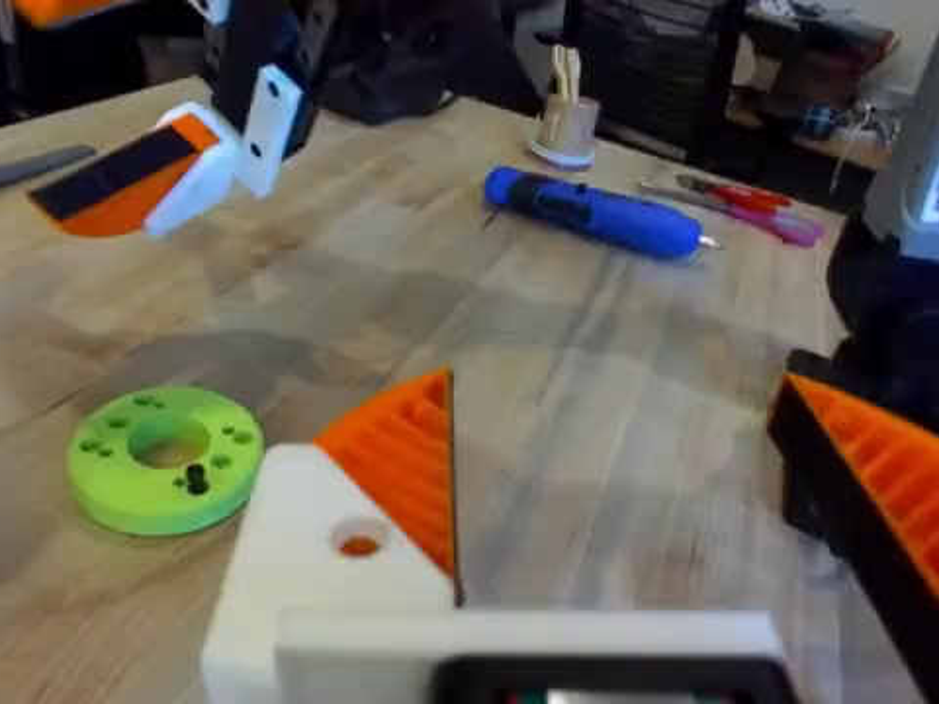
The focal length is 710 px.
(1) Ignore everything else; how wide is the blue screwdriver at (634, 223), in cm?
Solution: Approximately 4.2 centimeters
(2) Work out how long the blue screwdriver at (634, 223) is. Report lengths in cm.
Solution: Approximately 23.7 centimeters
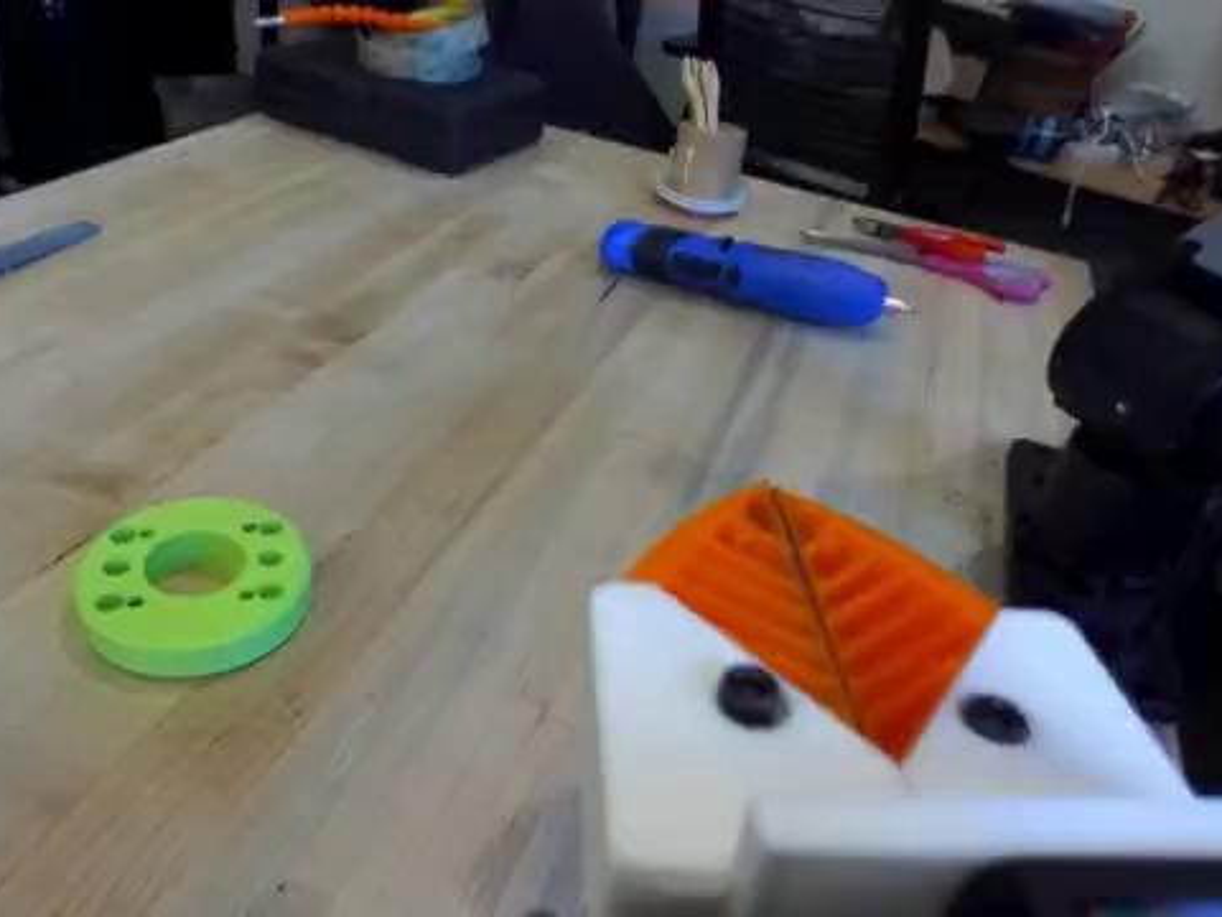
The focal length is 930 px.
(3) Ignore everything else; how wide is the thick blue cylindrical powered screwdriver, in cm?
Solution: Approximately 4.2 centimeters
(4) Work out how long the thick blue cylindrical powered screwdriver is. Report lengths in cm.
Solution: Approximately 23.4 centimeters
